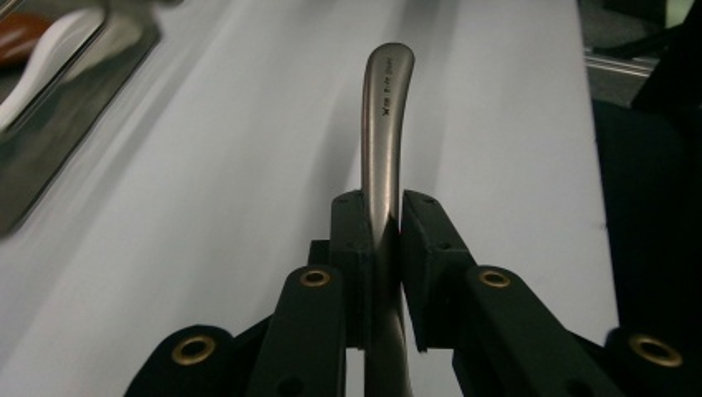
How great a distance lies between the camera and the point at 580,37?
23.2 cm

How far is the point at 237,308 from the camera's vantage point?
14.7cm

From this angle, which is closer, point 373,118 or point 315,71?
point 373,118

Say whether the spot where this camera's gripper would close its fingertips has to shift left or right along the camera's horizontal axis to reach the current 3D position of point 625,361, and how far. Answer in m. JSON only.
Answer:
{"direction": "right", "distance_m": 0.031}

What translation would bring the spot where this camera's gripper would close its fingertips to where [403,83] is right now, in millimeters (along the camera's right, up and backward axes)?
(8, 46, -7)

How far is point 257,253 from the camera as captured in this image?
0.159 metres

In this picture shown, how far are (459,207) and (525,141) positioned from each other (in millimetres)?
58

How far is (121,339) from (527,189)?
7.53 inches

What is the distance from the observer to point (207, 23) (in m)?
0.232

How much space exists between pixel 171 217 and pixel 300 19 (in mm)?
154

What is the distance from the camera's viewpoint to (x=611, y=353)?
0.183 feet

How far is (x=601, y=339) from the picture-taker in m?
0.146

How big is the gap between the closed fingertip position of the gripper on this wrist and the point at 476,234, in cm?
7.2

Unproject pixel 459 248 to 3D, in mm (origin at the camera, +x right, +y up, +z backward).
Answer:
(22, -10, -74)

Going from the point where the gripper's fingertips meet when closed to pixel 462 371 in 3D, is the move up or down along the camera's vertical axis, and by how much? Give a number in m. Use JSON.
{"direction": "down", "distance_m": 0.027}

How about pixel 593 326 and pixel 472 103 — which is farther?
pixel 472 103

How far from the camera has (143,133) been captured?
18.7 centimetres

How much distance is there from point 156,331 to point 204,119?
10.8 centimetres

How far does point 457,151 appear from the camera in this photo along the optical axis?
18.8 centimetres

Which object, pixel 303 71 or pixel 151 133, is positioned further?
pixel 303 71

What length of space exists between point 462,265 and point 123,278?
144 mm

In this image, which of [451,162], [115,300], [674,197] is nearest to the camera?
[115,300]

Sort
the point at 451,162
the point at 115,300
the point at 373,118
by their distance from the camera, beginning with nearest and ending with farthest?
the point at 373,118
the point at 115,300
the point at 451,162

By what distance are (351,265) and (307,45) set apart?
0.187 meters

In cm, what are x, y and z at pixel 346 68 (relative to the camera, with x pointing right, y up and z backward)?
(-0.3, 7.8, -21.4)

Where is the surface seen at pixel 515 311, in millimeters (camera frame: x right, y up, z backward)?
(28, -19, -60)

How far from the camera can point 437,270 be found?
74mm
